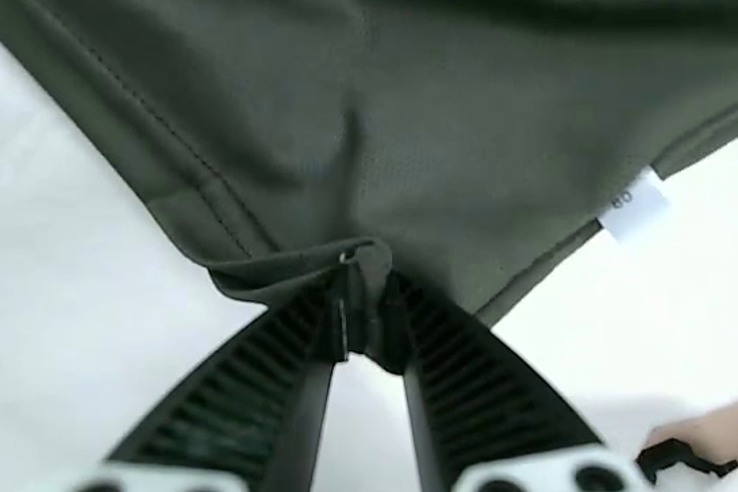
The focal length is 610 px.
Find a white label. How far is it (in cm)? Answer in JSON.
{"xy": [635, 208], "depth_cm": 17.9}
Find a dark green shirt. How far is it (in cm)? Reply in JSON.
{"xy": [416, 77], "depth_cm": 15.6}
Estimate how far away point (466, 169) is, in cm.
16.2
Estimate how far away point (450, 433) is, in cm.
8.6
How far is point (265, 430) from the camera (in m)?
0.09
